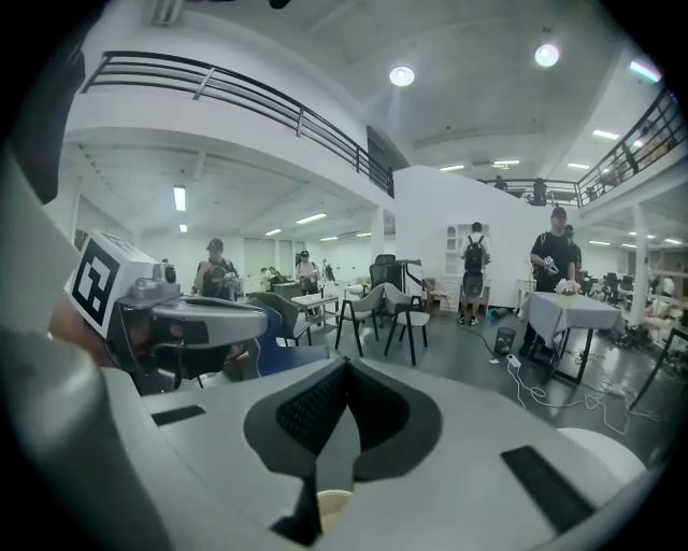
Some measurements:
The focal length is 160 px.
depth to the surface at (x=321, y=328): 2584 mm
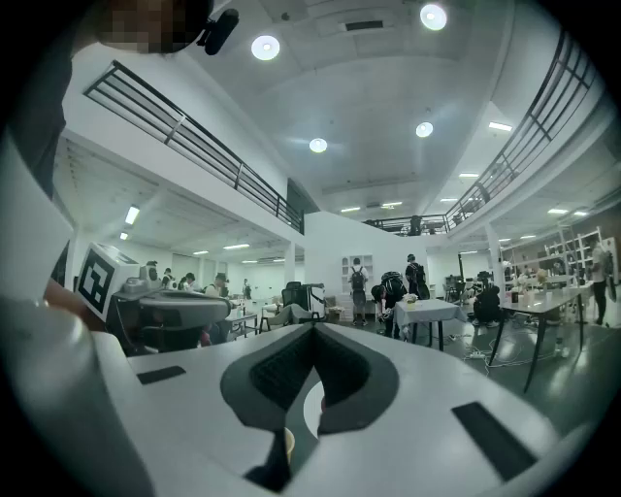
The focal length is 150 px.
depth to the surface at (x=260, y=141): 3711 mm
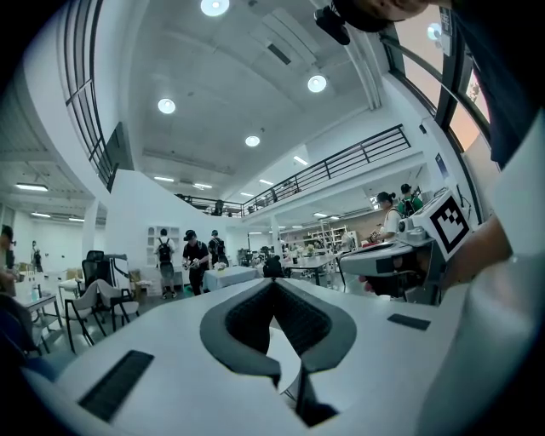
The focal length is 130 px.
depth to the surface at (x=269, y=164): 6767 mm
